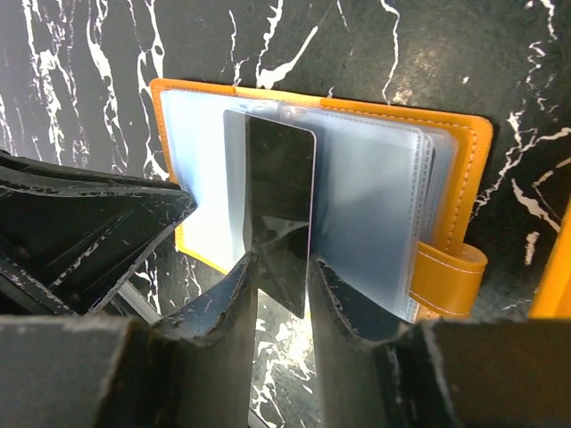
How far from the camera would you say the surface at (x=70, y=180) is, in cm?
About 16.2 cm.

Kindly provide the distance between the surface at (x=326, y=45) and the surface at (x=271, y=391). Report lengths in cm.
About 19.8 cm.

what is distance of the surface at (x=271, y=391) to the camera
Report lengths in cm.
About 22.0 cm.

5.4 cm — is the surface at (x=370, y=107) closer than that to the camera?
No.

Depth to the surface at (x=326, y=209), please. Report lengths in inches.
About 5.1 in.

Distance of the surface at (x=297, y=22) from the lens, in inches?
About 5.1 in.

